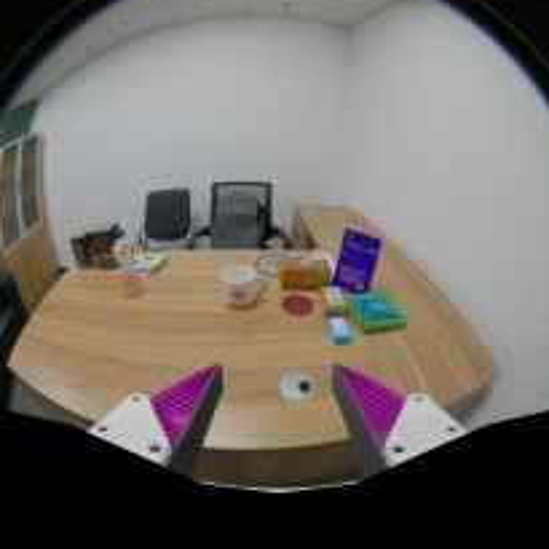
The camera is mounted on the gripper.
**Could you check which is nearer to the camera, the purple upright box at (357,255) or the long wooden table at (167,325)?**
the long wooden table

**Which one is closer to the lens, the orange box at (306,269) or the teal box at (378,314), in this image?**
the teal box

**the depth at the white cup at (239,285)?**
58.4 centimetres

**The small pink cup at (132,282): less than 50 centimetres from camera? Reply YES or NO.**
NO

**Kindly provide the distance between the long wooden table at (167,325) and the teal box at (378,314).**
56.3 centimetres

